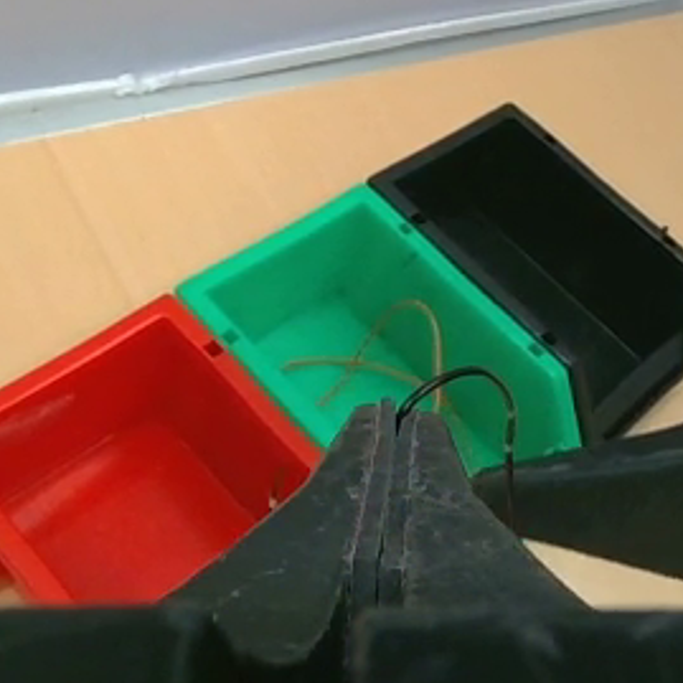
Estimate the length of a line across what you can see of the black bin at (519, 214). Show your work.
Actual size ≈ 17.8 cm
Opposite edges: (459, 132), (667, 385)
Size in the image = √((667 − 459)² + (385 − 132)²) = 328 px
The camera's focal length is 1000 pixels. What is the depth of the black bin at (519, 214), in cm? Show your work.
Distance = focal length × actual size / size in the image = 1000 × 17.8 / 328 = 54.3 cm
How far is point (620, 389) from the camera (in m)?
0.517
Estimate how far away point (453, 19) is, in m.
0.726
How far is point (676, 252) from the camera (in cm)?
53.9
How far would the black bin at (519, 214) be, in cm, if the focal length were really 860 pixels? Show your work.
Distance = focal length × actual size / size in the image = 860 × 17.8 / 328 = 46.7 cm
